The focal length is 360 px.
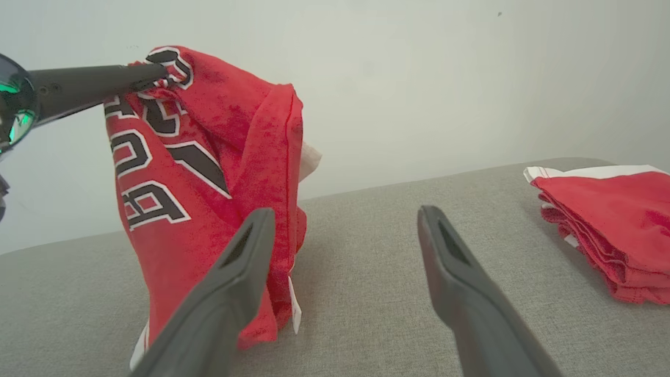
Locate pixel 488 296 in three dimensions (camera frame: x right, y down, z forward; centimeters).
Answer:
(3.3, 2.3, 7.4)

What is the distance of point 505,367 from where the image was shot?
0.200ft

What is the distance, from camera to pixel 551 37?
585mm

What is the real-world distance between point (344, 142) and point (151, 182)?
479mm

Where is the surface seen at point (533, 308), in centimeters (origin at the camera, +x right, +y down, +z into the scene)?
(15.8, 9.5, 26.7)

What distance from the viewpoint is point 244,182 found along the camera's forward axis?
0.821 ft

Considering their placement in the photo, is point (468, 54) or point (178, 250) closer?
point (178, 250)

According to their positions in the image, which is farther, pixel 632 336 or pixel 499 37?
pixel 499 37

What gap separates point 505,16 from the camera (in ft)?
1.90

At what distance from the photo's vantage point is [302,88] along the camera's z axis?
64.3 centimetres

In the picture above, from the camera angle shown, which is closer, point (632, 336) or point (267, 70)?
point (632, 336)

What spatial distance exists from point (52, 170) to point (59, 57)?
226mm

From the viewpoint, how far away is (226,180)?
0.26m

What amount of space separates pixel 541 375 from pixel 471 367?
15mm

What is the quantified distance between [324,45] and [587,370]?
568 mm

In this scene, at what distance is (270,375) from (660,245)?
0.32 metres

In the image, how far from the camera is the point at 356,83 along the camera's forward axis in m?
0.64

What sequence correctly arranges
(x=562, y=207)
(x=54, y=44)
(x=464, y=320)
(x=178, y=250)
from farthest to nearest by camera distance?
(x=54, y=44) > (x=562, y=207) > (x=178, y=250) > (x=464, y=320)

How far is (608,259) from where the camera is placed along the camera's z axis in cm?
25.2

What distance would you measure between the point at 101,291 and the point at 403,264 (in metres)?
0.34

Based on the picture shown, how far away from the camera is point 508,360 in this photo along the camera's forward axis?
0.06 m

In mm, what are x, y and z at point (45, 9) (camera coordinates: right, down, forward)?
(-479, -296, 618)

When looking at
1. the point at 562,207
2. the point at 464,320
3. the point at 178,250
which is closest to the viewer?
the point at 464,320
